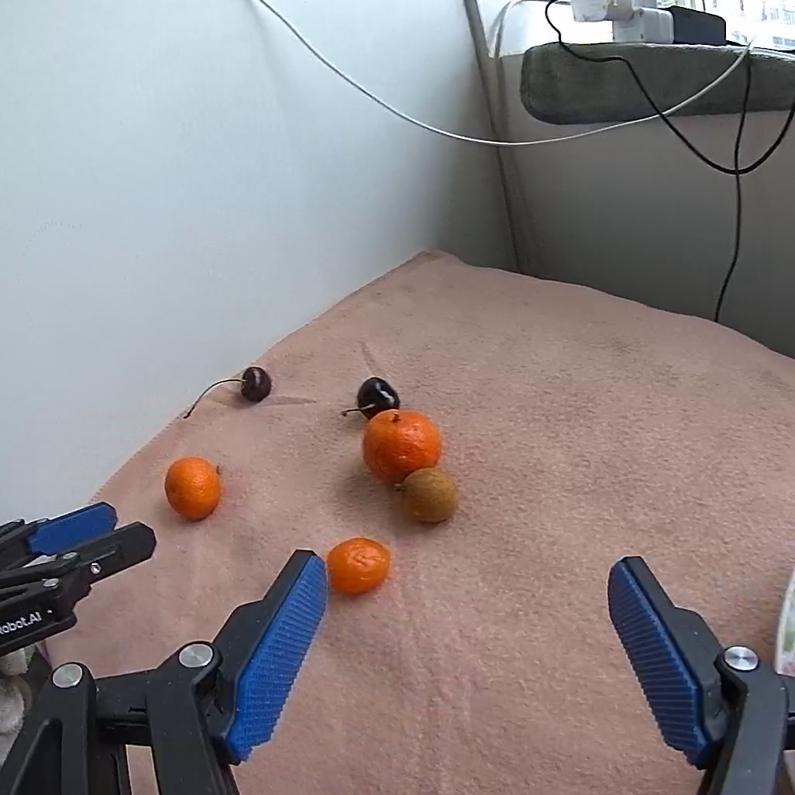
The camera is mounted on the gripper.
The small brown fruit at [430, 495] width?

about 1.0 in

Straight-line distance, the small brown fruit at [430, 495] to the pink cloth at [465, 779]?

about 4.9 in

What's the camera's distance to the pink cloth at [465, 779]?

about 5.5 in

